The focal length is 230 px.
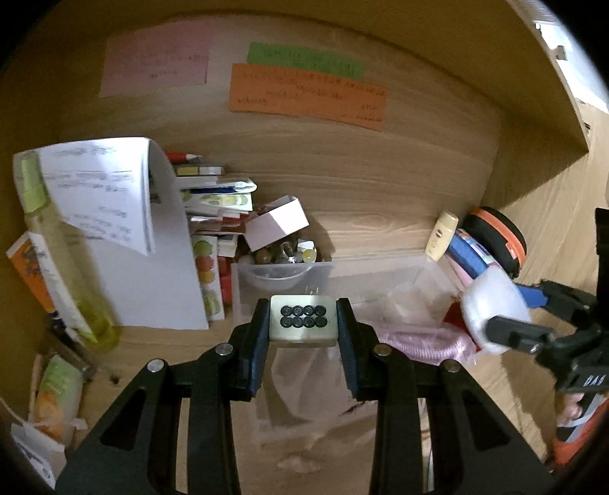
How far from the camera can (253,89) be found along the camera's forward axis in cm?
22.3

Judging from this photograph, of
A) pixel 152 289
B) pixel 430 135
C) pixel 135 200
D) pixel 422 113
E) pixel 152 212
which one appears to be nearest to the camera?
pixel 135 200

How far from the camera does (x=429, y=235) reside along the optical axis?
430 mm

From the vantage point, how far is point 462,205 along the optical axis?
1.333 ft

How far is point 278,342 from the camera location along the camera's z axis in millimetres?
104

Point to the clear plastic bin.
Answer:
[385,278]

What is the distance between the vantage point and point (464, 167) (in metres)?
0.35

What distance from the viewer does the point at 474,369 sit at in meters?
0.22

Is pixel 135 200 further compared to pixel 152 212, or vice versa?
pixel 152 212

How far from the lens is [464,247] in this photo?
359 mm

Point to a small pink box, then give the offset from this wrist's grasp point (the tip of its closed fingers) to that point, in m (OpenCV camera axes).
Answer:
[277, 223], offset (-0.029, -0.059, 0.120)

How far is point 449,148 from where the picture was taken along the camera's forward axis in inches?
12.83

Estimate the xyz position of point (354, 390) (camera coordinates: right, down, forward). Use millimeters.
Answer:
(17, 48, 66)

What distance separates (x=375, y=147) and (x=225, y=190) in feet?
0.71

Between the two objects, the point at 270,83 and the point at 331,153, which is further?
the point at 331,153

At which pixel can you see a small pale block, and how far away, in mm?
(303, 319), 109 mm

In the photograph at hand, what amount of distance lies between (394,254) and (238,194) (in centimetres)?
31.6

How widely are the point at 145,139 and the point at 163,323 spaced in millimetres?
210

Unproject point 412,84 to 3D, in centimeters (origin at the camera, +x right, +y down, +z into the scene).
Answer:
(15.6, -23.2, 25.1)

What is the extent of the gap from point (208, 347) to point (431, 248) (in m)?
0.41
